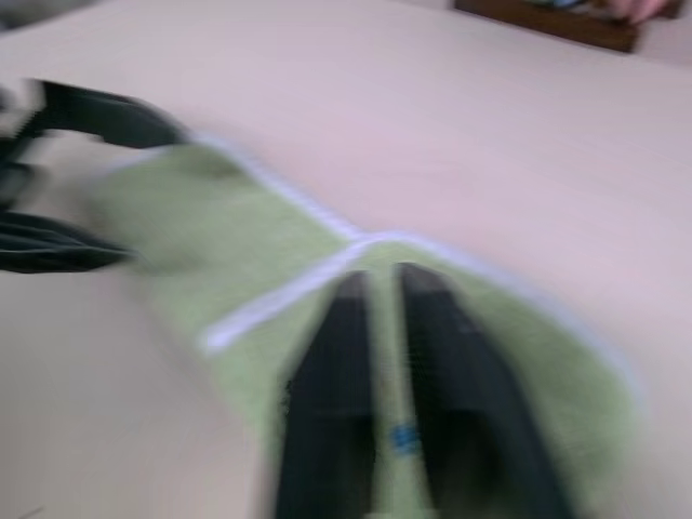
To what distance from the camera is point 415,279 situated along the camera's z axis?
8.4 cm

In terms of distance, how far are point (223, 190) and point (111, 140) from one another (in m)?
0.074

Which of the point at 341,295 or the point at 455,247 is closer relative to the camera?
the point at 341,295

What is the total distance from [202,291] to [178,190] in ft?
0.313

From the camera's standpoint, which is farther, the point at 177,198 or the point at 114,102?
the point at 177,198

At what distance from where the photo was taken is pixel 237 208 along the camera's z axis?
269 mm

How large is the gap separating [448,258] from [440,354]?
0.549 ft

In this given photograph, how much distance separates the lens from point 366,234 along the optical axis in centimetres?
24.5

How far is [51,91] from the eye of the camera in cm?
21.3

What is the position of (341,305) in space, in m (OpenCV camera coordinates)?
(0.000, 0.009, 0.079)

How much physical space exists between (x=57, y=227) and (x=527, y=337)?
0.670 ft

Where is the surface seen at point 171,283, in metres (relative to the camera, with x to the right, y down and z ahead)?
(-0.092, 0.014, 0.230)

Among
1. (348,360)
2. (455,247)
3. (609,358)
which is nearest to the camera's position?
(348,360)

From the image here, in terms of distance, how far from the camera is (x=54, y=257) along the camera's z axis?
16.9 centimetres

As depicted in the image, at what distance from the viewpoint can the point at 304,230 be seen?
0.822ft

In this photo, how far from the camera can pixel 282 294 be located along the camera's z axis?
0.716ft

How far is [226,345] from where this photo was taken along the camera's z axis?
0.657 feet
